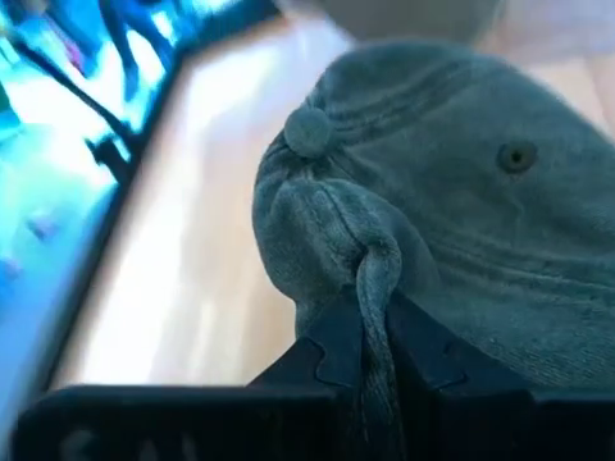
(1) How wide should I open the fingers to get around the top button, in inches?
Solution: 0.6 in
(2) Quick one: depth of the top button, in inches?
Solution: 5.0 in
